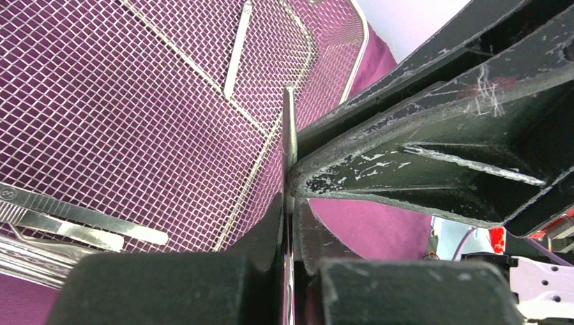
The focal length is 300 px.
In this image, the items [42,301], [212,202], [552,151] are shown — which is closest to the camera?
[552,151]

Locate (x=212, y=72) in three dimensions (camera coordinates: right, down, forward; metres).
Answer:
(-0.068, -0.082, 0.273)

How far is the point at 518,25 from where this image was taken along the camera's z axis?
82 mm

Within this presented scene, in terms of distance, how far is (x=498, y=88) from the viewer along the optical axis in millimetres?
74

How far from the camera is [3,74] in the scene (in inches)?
6.89

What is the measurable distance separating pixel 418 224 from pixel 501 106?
48.8cm

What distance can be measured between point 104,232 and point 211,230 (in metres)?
0.083

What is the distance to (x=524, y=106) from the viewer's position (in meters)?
0.088

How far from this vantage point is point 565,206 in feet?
0.303

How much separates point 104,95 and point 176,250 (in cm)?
12.5

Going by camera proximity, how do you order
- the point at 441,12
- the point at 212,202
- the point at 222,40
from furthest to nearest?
the point at 441,12 > the point at 222,40 > the point at 212,202

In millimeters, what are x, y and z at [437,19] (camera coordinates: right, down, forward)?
(245, -233, 481)

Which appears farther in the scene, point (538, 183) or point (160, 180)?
point (160, 180)

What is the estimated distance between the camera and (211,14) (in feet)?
0.917

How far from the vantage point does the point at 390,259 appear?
33mm

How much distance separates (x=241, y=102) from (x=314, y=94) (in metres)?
0.100

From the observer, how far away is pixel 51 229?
0.579 feet

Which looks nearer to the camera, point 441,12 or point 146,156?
point 146,156

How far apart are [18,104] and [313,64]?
285 mm

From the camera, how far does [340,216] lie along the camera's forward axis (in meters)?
0.387

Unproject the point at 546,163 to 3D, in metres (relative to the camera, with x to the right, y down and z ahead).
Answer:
(0.082, 0.000, 0.093)

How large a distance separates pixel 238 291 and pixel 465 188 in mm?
112

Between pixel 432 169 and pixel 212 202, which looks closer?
pixel 432 169
